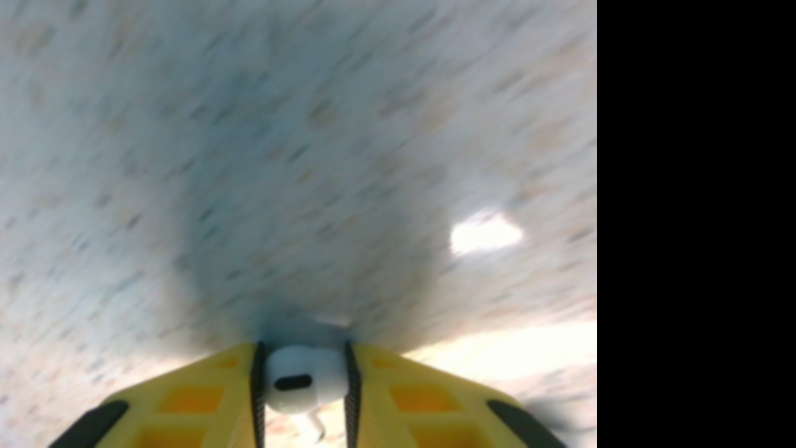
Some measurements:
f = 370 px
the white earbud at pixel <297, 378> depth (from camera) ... 8.1 centimetres
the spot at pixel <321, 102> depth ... 6.7 centimetres
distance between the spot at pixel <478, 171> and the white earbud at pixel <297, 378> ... 5.7 centimetres
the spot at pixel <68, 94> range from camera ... 7.1 centimetres
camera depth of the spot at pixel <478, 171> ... 6.9 centimetres
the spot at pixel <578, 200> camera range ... 7.0 centimetres
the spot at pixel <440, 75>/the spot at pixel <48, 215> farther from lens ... the spot at pixel <48, 215>
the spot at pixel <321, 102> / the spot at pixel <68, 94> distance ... 4.9 centimetres
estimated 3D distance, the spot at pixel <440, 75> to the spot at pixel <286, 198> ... 3.6 centimetres
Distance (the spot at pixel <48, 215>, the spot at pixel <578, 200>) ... 11.3 centimetres
